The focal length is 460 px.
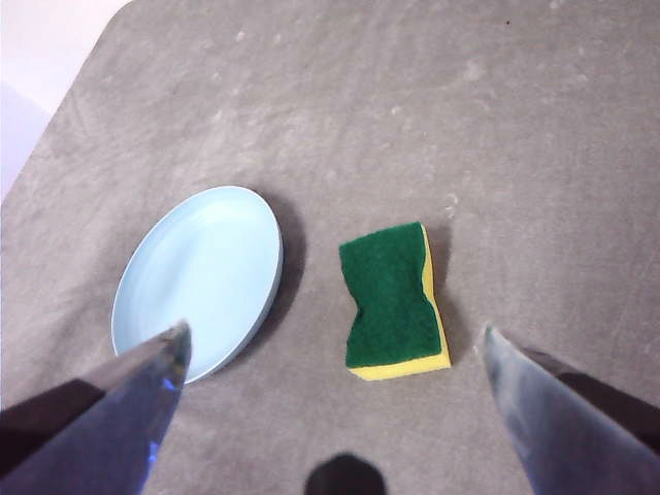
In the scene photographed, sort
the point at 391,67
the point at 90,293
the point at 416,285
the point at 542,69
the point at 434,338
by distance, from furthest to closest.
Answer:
the point at 90,293 > the point at 391,67 > the point at 542,69 > the point at 416,285 > the point at 434,338

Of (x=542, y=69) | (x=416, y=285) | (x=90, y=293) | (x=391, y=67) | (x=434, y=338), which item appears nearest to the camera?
(x=434, y=338)

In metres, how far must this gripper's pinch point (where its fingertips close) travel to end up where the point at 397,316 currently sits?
0.183

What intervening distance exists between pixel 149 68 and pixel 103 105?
10.2 centimetres

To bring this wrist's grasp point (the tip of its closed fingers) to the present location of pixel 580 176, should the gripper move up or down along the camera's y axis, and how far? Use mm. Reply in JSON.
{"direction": "up", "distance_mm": 75}

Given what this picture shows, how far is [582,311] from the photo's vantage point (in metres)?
0.290

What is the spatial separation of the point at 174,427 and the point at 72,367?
0.183 metres

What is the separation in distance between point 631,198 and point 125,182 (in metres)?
0.582

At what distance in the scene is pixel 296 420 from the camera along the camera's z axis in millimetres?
353

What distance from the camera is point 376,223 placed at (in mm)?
397

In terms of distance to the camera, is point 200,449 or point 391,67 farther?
point 391,67

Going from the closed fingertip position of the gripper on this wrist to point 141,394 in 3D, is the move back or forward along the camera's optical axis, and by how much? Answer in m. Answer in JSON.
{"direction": "back", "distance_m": 0.031}

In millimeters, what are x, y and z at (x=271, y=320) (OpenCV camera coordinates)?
(-58, 65, 407)

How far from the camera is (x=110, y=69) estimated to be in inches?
32.77

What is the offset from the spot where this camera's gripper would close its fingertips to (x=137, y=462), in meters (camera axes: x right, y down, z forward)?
(-0.044, 0.022, -0.031)

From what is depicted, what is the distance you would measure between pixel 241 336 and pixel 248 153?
0.221 meters

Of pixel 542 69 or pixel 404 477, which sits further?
pixel 542 69

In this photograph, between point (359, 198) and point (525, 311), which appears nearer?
point (525, 311)

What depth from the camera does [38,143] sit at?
0.845 metres

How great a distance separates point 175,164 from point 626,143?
484mm

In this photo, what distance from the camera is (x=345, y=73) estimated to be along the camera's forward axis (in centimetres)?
50.5

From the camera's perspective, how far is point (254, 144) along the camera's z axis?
52.8 cm

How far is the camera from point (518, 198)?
34.3 cm

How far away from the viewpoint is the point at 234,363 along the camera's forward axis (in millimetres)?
407

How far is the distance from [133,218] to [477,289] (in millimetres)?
440

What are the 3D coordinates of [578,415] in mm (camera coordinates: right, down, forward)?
(47, 33, 91)

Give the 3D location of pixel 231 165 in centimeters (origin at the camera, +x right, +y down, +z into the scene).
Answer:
(-12.2, -9.2, 53.2)
